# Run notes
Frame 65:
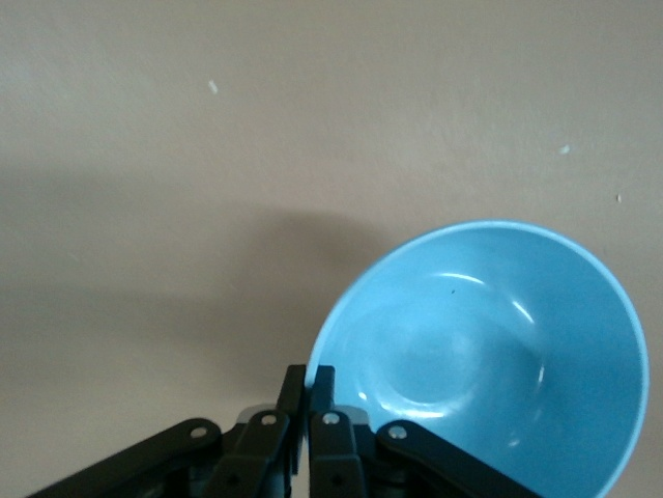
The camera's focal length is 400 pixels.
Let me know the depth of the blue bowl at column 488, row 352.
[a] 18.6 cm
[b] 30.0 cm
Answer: [a] 18.6 cm
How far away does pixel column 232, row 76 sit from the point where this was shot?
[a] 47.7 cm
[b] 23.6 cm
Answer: [b] 23.6 cm
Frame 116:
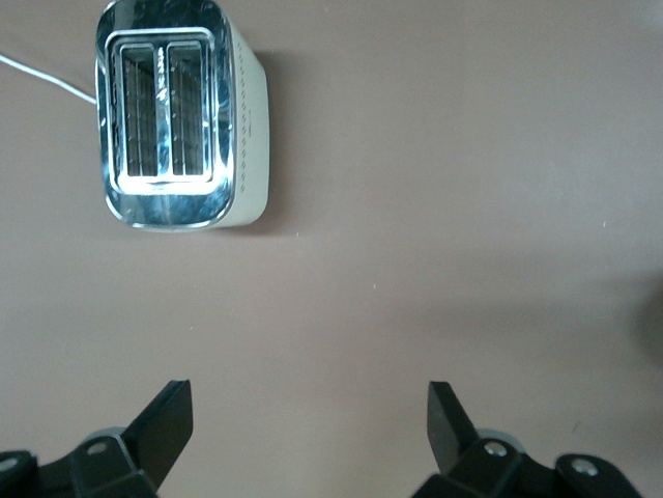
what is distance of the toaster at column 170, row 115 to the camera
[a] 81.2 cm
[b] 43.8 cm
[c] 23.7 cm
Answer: [b] 43.8 cm
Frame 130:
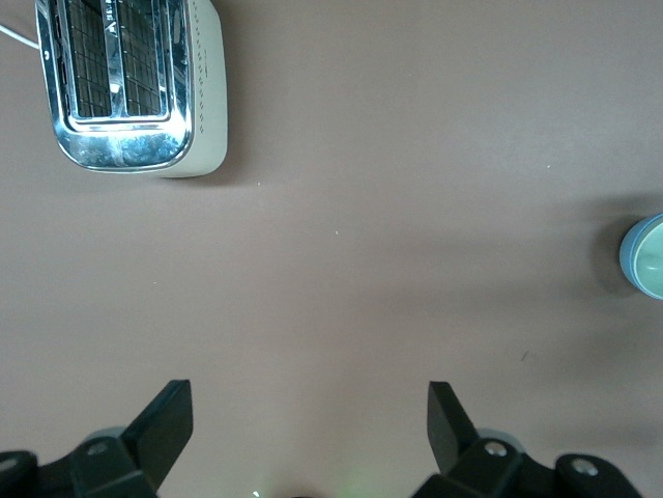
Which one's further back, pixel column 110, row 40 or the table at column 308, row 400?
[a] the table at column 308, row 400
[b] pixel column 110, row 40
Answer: [a] the table at column 308, row 400
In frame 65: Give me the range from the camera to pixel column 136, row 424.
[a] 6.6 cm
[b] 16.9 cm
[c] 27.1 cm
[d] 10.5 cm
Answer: [c] 27.1 cm
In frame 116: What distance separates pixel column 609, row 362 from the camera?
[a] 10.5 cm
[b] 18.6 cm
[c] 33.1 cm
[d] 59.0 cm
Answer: [d] 59.0 cm
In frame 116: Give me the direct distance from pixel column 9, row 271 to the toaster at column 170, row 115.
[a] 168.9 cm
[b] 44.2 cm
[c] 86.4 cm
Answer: [b] 44.2 cm
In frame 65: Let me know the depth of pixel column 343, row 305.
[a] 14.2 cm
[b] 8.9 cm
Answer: [a] 14.2 cm
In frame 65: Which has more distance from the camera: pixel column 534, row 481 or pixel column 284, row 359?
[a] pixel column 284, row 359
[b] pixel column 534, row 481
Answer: [a] pixel column 284, row 359
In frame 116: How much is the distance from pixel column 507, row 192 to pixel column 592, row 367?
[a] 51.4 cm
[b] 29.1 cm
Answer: [b] 29.1 cm
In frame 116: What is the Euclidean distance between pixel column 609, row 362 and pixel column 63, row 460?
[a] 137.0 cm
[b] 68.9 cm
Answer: [b] 68.9 cm
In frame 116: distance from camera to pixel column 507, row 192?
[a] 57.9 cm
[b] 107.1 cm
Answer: [a] 57.9 cm
